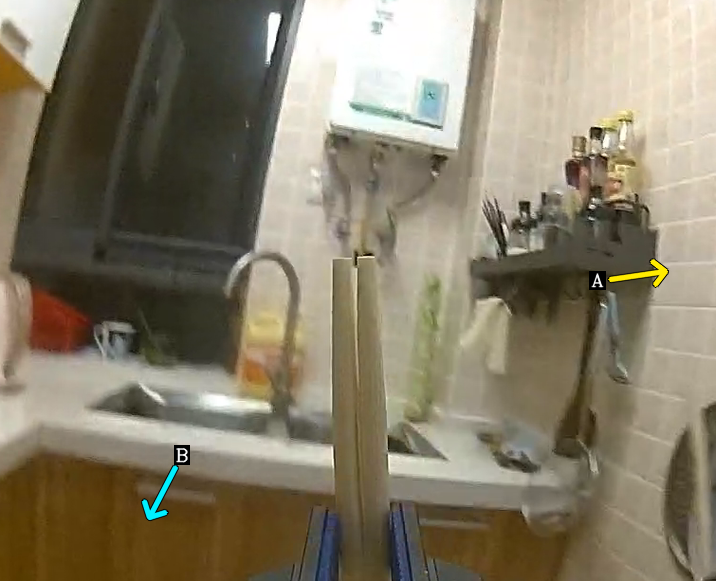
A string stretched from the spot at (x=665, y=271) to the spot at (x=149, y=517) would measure 1019 millimetres.
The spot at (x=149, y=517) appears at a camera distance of 933 millimetres.
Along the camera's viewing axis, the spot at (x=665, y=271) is 938 millimetres out.
